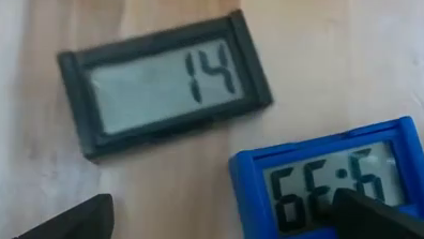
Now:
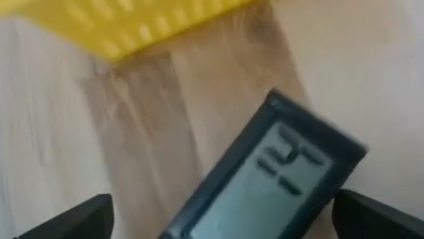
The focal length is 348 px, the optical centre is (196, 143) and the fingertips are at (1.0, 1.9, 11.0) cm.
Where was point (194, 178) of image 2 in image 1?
[111, 36]
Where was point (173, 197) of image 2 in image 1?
[82, 45]
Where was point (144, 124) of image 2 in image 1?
out of view
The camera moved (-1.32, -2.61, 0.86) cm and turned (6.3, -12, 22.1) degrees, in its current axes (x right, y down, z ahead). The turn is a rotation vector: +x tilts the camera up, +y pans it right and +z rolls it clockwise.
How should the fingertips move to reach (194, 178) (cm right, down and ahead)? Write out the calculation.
In image 1: (111, 36)
Lens distortion: small
Corrected for the turn = (111, 36) rotated by (-6.3, 12, -22.1) degrees = (160, 103)
Disparity in y = 103 - 178 = -75 px
Pixels from centre = 103 - 143 = -40 px
Depth = (focal length · move down - pixels from centre · move ahead) / disparity = (348 · (-2.61) - (-40) · 0.86) / (-75) = (-908.28 - (-34.4)) / (-75) = -873.88 / (-75) = 11.7 cm
Right of the camera = (x - centre x) · depth / focal length = (194 - 196) · 11.7 / 348 = -0.1 cm
Down from the camera = (y - centre y) · depth / focal length = (178 - 143) · 11.7 / 348 = 1.2 cm
Offset = (right, down, depth) - fingertips = (-0.1, 1.2, 11.7) - (1.0, 1.9, 11.0) = (-1.1, -0.7, 0.7) cm
Is that point where the fingertips would close? maybe
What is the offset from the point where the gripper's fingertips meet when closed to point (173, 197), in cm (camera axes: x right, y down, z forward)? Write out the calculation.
In image 1: (82, 45)
Lens distortion: small
Corrected for the turn = (82, 45) rotated by (-6.3, 12, -22.1) degrees = (139, 121)
Disparity in y = 121 - 197 = -76 px
Pixels from centre = 121 - 143 = -22 px
Depth = (focal length · move down - pixels from centre · move ahead) / disparity = (348 · (-2.61) - (-22) · 0.86) / (-76) = (-908.28 - (-18.92)) / (-76) = -889.36 / (-76) = 11.7 cm
Right of the camera = (x - centre x) · depth / focal length = (173 - 196) · 11.7 / 348 = -0.8 cm
Down from the camera = (y - centre y) · depth / focal length = (197 - 143) · 11.7 / 348 = 1.8 cm
Offset = (right, down, depth) - fingertips = (-0.8, 1.8, 11.7) - (1.0, 1.9, 11.0) = (-1.8, -0.1, 0.7) cm
Is that point where the fingertips would close? maybe
